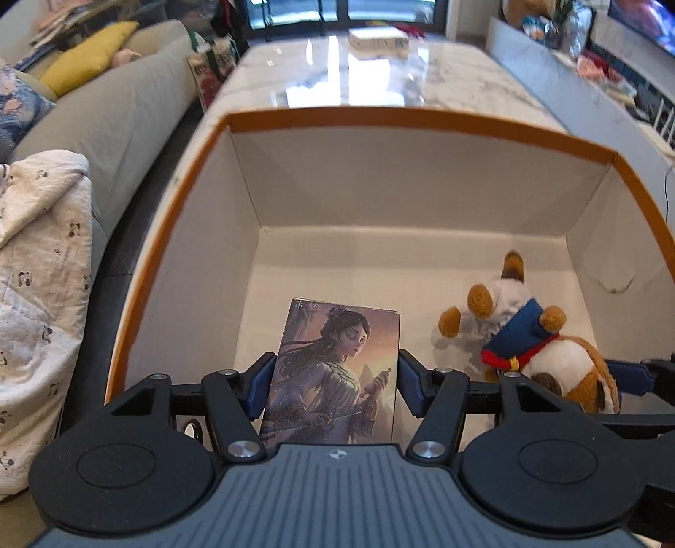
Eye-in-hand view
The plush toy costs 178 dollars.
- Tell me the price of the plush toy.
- 178 dollars
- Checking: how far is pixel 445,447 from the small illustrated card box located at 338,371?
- 5.9 cm
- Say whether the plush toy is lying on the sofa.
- No, the plush toy is inside the large open box.
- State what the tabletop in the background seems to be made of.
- Marble or marble-look stone
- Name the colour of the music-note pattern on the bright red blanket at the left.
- The blanket is white; its notes are dark.
